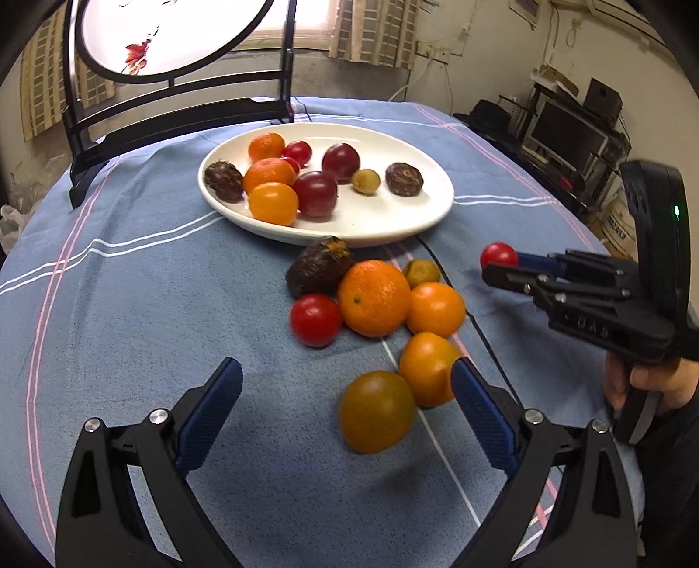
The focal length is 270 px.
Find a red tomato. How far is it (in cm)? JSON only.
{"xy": [316, 320], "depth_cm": 14.2}
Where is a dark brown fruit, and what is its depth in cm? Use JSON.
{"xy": [319, 266], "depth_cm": 14.9}
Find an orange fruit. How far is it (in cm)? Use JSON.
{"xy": [426, 367], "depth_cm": 12.6}
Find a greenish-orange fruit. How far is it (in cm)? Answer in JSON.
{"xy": [377, 410], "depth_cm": 10.8}
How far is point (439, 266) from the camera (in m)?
0.211
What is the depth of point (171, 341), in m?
0.139
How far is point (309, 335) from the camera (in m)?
0.144
